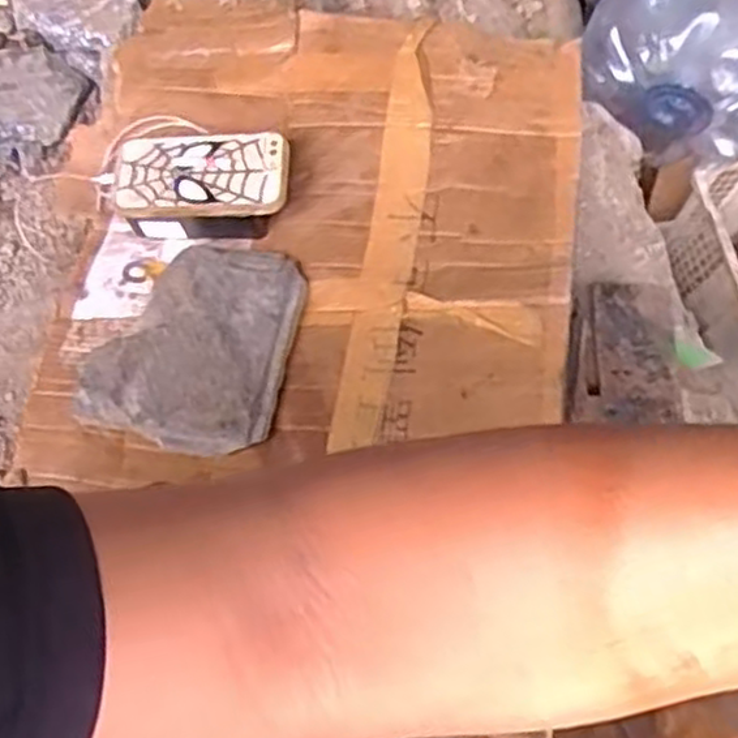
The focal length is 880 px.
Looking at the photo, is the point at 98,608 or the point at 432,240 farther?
the point at 432,240

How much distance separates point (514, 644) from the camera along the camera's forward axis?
243mm

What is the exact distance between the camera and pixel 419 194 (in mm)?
797

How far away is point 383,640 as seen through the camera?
24.3 cm

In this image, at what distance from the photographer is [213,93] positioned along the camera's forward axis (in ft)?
2.753

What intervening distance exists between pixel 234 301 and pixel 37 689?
57.0 centimetres

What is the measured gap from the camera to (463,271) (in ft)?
2.509

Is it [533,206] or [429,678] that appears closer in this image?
[429,678]

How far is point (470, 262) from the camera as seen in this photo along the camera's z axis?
76.8cm

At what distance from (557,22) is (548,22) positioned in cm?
1.6

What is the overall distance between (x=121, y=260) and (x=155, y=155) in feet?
0.328

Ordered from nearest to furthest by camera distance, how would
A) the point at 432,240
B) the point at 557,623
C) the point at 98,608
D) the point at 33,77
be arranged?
the point at 98,608 < the point at 557,623 < the point at 432,240 < the point at 33,77

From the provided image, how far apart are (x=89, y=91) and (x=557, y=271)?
523 millimetres

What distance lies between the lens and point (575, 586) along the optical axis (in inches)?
9.46

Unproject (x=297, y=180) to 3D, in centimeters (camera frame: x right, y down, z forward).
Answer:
(-6.7, -17.9, 82.4)

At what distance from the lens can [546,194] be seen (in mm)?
790

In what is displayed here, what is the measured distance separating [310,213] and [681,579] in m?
0.621

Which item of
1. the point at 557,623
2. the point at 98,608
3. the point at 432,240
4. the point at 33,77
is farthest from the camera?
the point at 33,77

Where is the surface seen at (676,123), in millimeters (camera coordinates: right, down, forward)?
(353, -284, 1003)

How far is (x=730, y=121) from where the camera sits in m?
0.974

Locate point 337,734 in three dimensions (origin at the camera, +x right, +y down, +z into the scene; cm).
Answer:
(-0.9, 10.2, 25.1)

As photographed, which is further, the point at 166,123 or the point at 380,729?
the point at 166,123

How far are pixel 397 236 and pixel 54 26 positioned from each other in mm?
455
